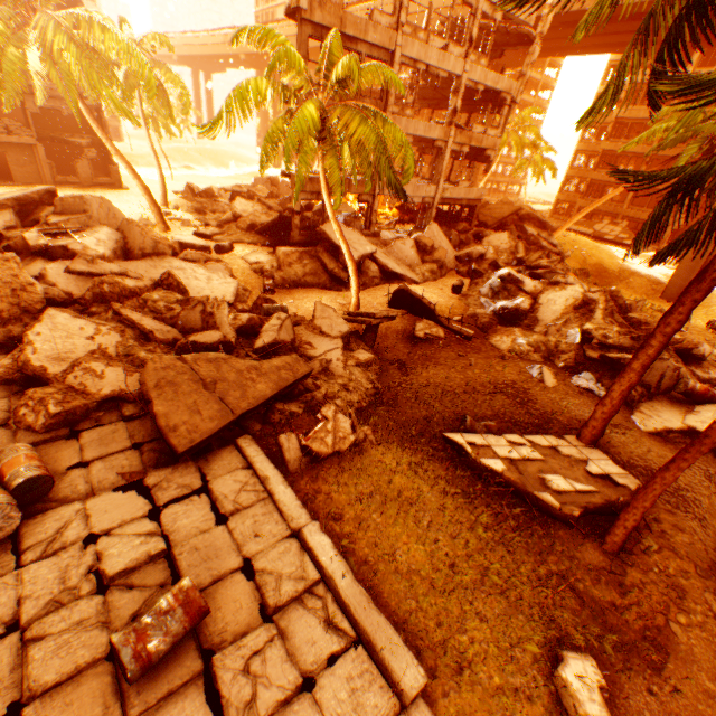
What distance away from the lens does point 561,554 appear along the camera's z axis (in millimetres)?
6754

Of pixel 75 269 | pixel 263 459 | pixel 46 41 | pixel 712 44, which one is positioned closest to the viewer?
pixel 263 459

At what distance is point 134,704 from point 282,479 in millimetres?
3270

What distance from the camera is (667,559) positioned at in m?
6.87

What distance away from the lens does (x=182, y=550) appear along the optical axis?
529 cm

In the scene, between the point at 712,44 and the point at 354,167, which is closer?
the point at 354,167

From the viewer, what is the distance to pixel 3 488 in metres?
5.43

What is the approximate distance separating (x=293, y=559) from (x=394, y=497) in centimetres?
227

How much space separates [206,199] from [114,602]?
971 inches

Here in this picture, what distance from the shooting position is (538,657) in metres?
4.98

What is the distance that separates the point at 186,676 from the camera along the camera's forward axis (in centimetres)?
412

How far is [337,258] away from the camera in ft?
55.5

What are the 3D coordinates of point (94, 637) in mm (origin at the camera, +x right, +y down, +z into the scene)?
(-3162, 3350, 4297)

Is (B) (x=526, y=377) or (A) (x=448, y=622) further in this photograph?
(B) (x=526, y=377)

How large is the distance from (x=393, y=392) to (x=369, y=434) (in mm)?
3065

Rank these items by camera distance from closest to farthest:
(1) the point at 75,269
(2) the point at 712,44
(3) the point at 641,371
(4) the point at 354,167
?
(3) the point at 641,371, (1) the point at 75,269, (4) the point at 354,167, (2) the point at 712,44

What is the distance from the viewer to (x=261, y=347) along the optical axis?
30.9 ft

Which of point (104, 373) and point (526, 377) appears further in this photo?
point (526, 377)

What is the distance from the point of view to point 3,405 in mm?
7203

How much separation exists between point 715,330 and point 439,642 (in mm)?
27796

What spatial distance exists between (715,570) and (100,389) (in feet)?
42.7

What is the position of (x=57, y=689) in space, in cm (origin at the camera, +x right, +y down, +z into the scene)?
(-328, 362, 391)

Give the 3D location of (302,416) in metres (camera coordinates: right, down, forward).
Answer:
(-1.34, 1.42, 8.64)
